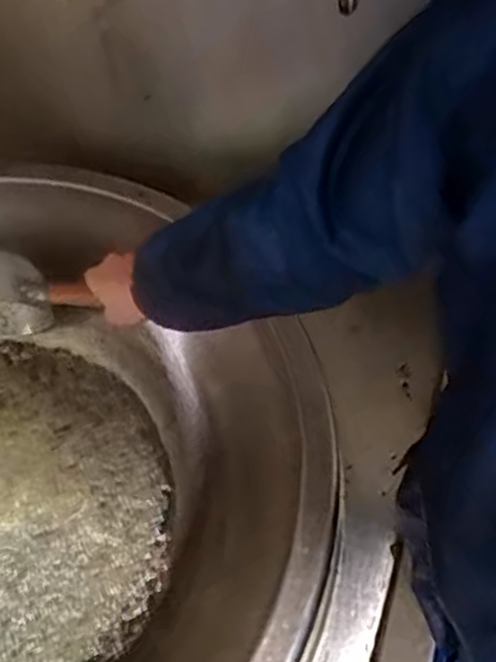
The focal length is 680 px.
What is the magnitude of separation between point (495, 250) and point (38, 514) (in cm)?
69.3

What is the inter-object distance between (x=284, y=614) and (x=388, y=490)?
18.3 centimetres

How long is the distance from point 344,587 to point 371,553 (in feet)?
0.130

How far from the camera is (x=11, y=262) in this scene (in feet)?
2.698

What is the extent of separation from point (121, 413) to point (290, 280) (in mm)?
431

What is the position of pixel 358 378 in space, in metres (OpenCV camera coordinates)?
(0.122, 0.052, 0.765)

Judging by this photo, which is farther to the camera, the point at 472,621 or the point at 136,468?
the point at 136,468

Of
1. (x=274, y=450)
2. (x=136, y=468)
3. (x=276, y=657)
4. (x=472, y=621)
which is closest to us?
(x=472, y=621)

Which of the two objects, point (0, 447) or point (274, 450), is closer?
point (274, 450)

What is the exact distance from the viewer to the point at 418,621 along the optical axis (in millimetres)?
575

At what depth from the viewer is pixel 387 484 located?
2.249 feet

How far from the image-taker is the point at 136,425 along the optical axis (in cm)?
87.5

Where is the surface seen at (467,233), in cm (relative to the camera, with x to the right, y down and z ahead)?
(8.5, -3.8, 26.6)

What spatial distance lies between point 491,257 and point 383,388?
50.6 cm

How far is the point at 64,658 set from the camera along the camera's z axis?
0.707 m

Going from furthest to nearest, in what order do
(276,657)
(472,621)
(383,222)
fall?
(276,657)
(383,222)
(472,621)

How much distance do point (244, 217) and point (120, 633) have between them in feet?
1.550

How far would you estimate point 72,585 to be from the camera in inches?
29.62

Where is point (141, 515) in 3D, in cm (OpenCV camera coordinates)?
(-12.5, 21.6, 80.0)

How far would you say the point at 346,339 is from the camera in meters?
0.780

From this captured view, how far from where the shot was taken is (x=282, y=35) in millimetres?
768

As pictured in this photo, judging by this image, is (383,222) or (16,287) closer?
(383,222)

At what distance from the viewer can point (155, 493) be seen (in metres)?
0.817
